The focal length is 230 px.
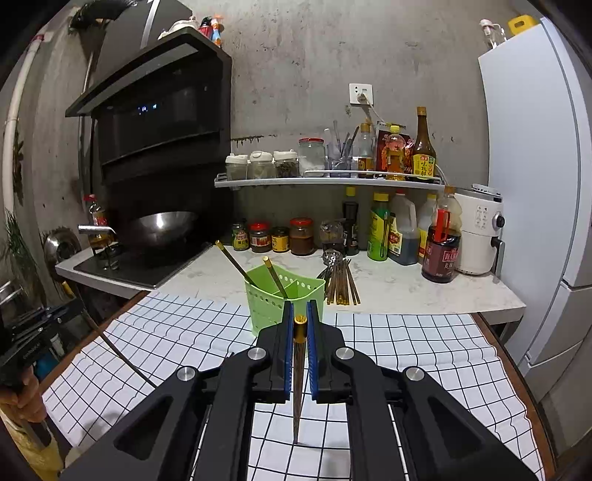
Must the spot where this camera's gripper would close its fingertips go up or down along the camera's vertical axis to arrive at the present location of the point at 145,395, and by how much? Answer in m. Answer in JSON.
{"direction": "down", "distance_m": 0.207}

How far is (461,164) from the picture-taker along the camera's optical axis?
0.69 metres

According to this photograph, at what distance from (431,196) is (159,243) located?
3.286ft

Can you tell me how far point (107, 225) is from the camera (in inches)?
40.83

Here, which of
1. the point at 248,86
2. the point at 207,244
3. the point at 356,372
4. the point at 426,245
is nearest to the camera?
the point at 356,372

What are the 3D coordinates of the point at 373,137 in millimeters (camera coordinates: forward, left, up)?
(683, -258, 399)

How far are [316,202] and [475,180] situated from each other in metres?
0.68

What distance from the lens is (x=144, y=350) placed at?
1.191 ft

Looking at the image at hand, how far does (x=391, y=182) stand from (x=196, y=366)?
71.5 centimetres

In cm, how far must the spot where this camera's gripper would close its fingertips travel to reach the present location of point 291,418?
24.5

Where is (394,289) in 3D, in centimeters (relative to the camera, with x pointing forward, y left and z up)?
(60.4, -27.4, -10.4)

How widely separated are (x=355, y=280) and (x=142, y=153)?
3.641 feet

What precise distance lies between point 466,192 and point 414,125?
322mm

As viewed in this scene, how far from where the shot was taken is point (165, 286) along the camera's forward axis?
0.63 m

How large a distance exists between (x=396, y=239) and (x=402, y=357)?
0.48 m

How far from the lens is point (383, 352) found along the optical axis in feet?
1.25

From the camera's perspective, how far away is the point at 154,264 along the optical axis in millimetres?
764

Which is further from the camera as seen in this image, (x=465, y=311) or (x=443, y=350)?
(x=465, y=311)

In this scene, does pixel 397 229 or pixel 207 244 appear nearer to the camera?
pixel 397 229

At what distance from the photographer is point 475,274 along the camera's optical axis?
0.62 meters

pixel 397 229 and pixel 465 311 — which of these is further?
pixel 397 229

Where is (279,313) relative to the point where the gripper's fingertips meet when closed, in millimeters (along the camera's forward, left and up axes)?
(239, 33, -65)

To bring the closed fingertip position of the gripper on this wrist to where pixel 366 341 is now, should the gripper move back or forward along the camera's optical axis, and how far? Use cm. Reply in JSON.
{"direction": "forward", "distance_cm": 28.9}

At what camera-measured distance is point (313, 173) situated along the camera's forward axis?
710 mm

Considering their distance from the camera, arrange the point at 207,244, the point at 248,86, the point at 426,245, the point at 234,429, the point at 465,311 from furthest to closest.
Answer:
1. the point at 207,244
2. the point at 248,86
3. the point at 426,245
4. the point at 465,311
5. the point at 234,429

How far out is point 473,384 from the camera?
262 mm

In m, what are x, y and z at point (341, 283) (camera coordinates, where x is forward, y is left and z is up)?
(0.636, -0.120, -0.087)
